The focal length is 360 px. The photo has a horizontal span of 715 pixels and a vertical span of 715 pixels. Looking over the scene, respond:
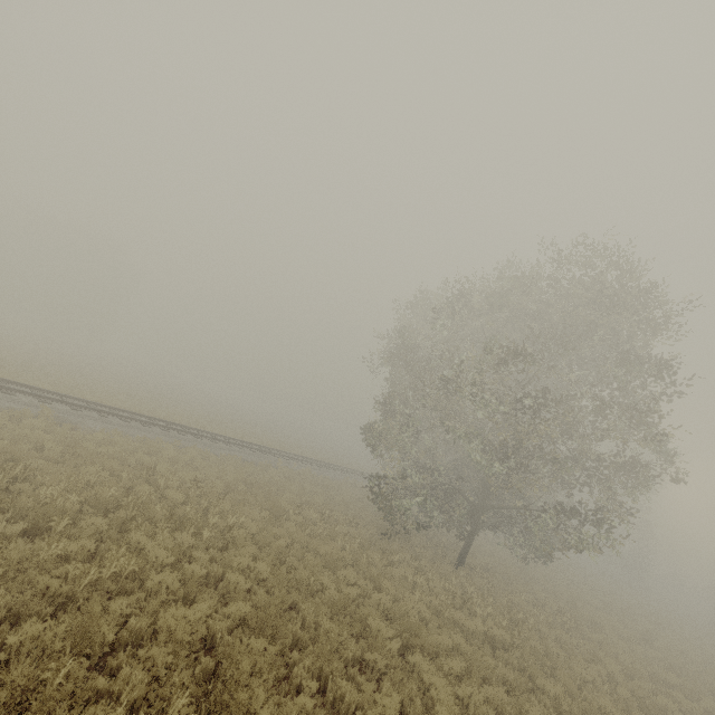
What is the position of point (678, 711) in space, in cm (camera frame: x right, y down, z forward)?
(1084, 1194, 1207)

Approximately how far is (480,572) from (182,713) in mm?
16301

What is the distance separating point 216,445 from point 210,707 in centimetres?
1867

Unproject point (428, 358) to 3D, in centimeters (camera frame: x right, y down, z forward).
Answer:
(407, 3, 2053)

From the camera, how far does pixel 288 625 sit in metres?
7.71

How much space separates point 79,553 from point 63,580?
77 cm

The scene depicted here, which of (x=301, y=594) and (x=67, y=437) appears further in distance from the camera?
(x=67, y=437)

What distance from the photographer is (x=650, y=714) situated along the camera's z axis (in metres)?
10.9

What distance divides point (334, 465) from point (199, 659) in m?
29.2

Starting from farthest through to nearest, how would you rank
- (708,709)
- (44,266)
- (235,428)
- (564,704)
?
(44,266) > (235,428) > (708,709) > (564,704)

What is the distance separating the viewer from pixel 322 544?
42.1ft

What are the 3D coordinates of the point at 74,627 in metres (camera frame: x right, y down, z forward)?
(-4.25, 4.04, 5.36)

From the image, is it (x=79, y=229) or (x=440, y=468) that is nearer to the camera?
(x=440, y=468)

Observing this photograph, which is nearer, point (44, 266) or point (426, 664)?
point (426, 664)

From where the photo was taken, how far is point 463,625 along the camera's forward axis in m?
11.8

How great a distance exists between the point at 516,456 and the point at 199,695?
553 inches

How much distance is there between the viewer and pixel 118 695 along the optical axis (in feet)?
16.4

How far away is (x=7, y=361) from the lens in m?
21.5

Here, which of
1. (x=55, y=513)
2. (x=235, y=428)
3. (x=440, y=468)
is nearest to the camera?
(x=55, y=513)
